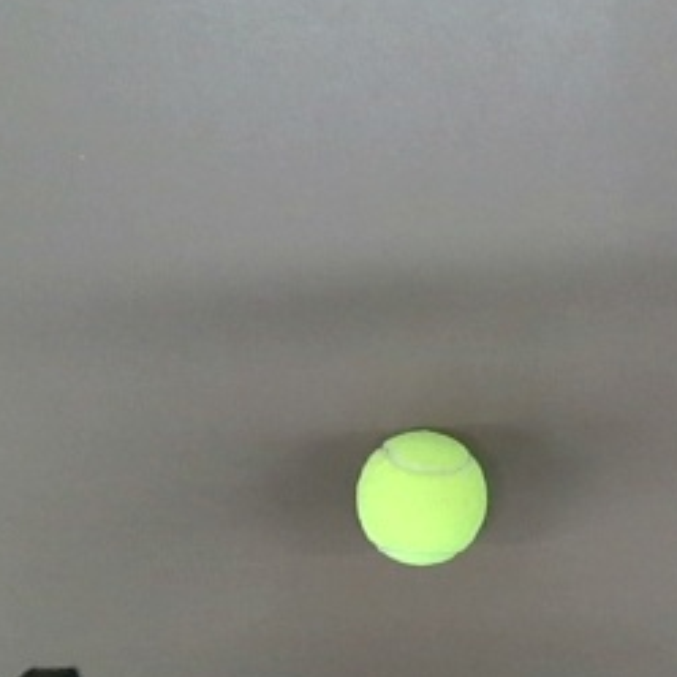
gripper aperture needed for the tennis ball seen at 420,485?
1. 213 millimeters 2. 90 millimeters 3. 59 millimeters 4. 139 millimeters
3
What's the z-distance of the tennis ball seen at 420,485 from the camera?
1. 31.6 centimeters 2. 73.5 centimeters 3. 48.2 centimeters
3
